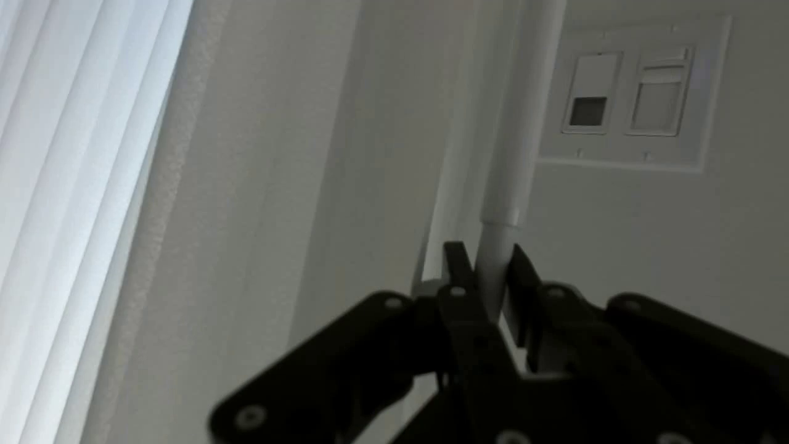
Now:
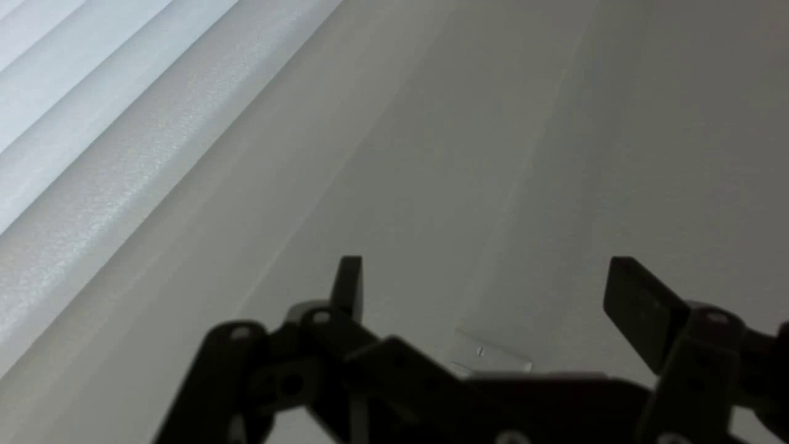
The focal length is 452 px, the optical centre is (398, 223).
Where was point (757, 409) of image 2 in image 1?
on the gripper
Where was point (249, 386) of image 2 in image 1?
on the gripper
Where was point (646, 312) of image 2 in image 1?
on the gripper
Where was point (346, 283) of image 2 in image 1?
on the gripper
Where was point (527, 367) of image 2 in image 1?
[724, 28]
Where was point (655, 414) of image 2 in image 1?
on the gripper
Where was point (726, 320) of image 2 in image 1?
on the gripper
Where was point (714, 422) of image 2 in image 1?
on the gripper
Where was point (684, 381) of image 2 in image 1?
on the gripper
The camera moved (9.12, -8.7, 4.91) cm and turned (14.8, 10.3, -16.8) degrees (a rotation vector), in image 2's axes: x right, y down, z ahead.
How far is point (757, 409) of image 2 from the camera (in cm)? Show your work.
In image 1: it moves with the camera, so can't triangulate
Depth ≈ 11.6 cm
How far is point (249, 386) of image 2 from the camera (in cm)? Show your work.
In image 1: it moves with the camera, so can't triangulate
Depth ≈ 9.8 cm
